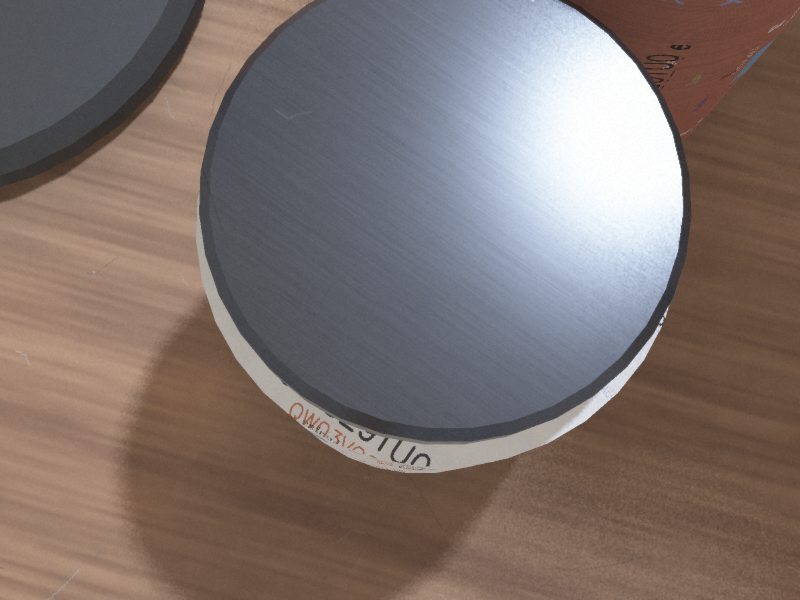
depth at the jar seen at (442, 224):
16.9 centimetres.
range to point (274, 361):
16.5 centimetres.
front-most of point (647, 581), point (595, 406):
Point (595, 406).
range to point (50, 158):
27.8 centimetres.
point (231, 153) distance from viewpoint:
17.0 centimetres.
